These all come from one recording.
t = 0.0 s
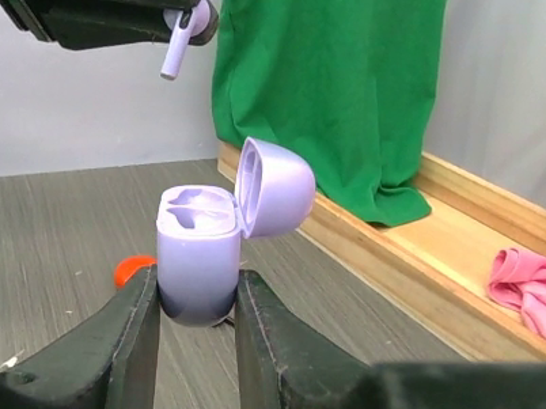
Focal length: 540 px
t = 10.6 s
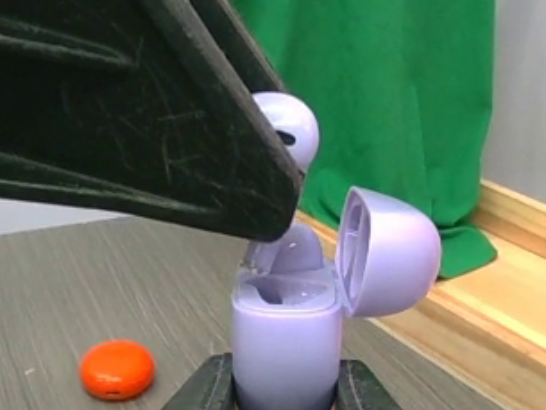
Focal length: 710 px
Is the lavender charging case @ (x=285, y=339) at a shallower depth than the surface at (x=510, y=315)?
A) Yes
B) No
A) Yes
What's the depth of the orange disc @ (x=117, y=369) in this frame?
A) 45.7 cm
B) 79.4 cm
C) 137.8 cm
A) 45.7 cm
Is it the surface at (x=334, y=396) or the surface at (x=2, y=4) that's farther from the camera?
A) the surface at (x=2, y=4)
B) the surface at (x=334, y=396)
B) the surface at (x=334, y=396)
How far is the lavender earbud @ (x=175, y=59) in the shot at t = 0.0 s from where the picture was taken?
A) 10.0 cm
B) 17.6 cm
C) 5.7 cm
B) 17.6 cm
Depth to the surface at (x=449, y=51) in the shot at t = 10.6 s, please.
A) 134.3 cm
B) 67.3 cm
B) 67.3 cm
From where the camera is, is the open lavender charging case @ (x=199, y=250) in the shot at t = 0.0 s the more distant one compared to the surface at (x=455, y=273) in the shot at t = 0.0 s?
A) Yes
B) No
B) No
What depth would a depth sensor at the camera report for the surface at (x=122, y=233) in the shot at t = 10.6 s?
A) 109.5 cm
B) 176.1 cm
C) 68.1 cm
C) 68.1 cm
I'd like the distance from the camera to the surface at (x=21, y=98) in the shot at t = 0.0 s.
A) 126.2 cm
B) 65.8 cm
B) 65.8 cm
